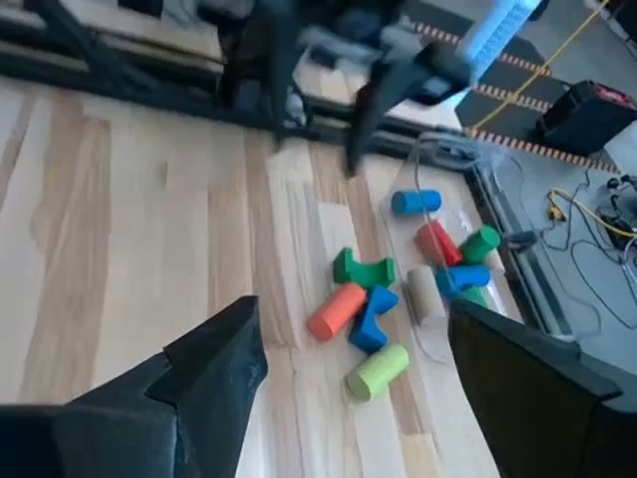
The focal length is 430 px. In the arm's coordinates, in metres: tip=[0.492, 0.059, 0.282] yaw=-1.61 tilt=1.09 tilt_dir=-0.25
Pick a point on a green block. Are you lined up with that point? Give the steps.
Green block: pixel (373, 274)
Where the gripper would land if lowered straight down: below the image
Gap right in the image ≈ 0.151 m
Gap up in the image ≈ 0.220 m
Image right, in the arm's axes = (cos(yaw), sin(yaw)) = (cos(-1.61), sin(-1.61)) = (-0.039, -0.999)
Image up, in the arm's axes = (-sin(yaw), cos(yaw)) = (0.999, -0.039)
Move = gap right × image right + gap up × image up = 0.151 × (-0.039, -0.999) + 0.220 × (0.999, -0.039) = (0.214, -0.159) m
Target = tip + move = (0.492, 0.059) + (0.214, -0.159) = (0.706, -0.100) m
Length of the move = √(0.214² + (-0.159)²) = 0.267 m
Lined up (within 0.02 m)? 0.267 ≥ 0.02, so no
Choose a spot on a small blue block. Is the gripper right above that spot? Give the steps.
Small blue block: pixel (368, 337)
Where the gripper would land if lowered straight down: below the image
Gap right in the image ≈ 0.140 m
Gap up in the image ≈ 0.141 m
Image right, in the arm's axes = (cos(yaw), sin(yaw)) = (cos(-1.61), sin(-1.61)) = (-0.039, -0.999)
Image up, in the arm's axes = (-sin(yaw), cos(yaw)) = (0.999, -0.039)
Move = gap right × image right + gap up × image up = 0.140 × (-0.039, -0.999) + 0.141 × (0.999, -0.039) = (0.135, -0.145) m
Target = tip + move = (0.492, 0.059) + (0.135, -0.145) = (0.627, -0.086) m
Length of the move = √(0.135² + (-0.145)²) = 0.198 m
Lined up (within 0.02 m)? 0.198 ≥ 0.02, so no
